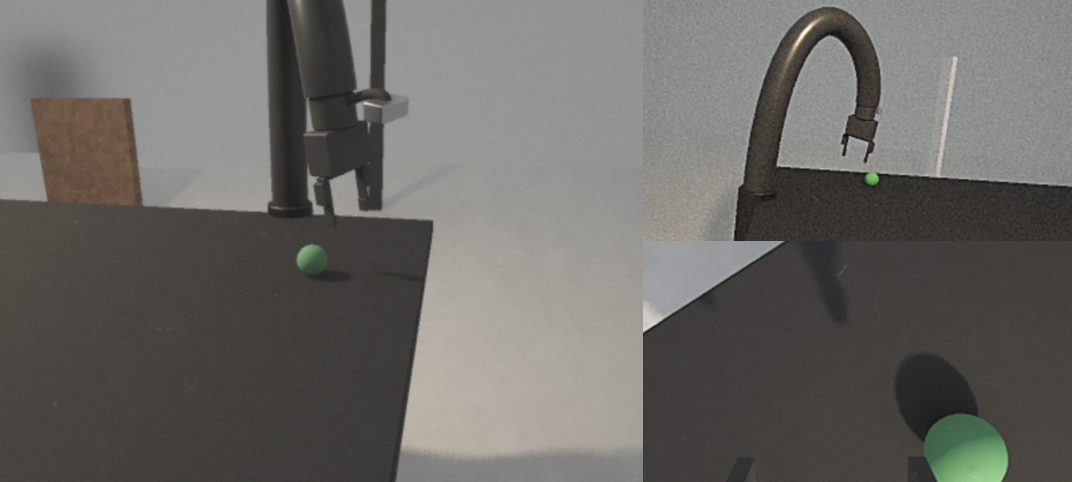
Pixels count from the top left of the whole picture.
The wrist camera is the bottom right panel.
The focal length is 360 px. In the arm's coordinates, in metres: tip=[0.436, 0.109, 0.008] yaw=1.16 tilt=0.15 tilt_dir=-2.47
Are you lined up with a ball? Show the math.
Ball: pixel (966, 454)
Going straight down, the gripper lands at: (845, 417)
Gap right in the image ≈ 0.063 m
Gap up in the image ≈ -0.002 m
Image right, in the arm's axes = (cos(yaw), sin(yaw)) = (cos(1.16), sin(1.16)) = (0.399, 0.917)
Image up, in the arm's axes = (-sin(yaw), cos(yaw)) = (-0.917, 0.399)
Move = gap right × image right + gap up × image up = 0.063 × (0.399, 0.917) + (-0.002) × (-0.917, 0.399) = (0.027, 0.057) m
New position = tip + move = (0.436, 0.109) + (0.027, 0.057) = (0.463, 0.166) m
Distance to move = √(0.027² + 0.057²) = 0.063 m
Lined up (within 0.02 m)? 0.063 ≥ 0.02, so no
